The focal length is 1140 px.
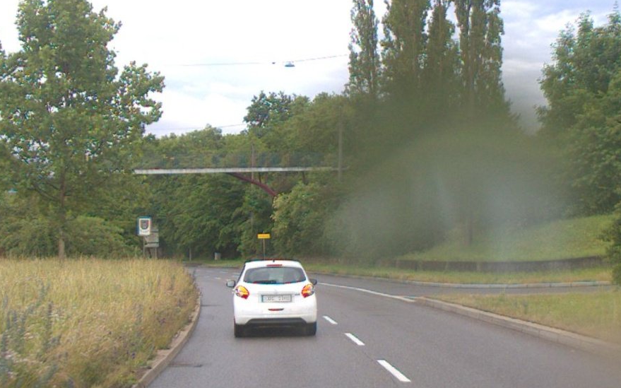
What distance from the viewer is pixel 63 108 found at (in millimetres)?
37490

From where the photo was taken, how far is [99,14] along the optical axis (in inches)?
1557

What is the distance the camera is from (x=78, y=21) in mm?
37867

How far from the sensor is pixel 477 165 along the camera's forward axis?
232 feet

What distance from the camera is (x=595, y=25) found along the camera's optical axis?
57.5 meters

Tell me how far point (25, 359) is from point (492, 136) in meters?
70.1

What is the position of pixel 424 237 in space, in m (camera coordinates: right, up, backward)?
(6.53, -2.37, -65.23)

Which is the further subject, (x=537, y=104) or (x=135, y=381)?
(x=537, y=104)

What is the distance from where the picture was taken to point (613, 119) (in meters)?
50.6

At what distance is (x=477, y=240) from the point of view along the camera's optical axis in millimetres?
57372

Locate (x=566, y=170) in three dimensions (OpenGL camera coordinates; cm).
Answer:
(1166, 100, -5185)

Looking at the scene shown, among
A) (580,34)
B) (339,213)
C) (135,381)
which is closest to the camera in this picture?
(135,381)

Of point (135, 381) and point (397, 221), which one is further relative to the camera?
point (397, 221)

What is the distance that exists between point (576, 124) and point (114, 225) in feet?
92.8

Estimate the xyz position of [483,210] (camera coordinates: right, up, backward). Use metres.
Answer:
(9.34, -0.84, -61.40)

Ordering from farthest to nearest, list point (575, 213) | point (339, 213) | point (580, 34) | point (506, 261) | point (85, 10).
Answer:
point (339, 213) > point (580, 34) > point (575, 213) > point (506, 261) > point (85, 10)

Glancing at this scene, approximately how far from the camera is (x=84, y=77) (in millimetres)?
38669

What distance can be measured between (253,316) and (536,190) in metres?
34.0

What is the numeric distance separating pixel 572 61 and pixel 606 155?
26.4 ft

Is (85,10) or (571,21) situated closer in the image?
(85,10)

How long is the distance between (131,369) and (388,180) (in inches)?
2165

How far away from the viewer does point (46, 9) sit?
39226 millimetres

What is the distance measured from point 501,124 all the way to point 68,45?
1818 inches
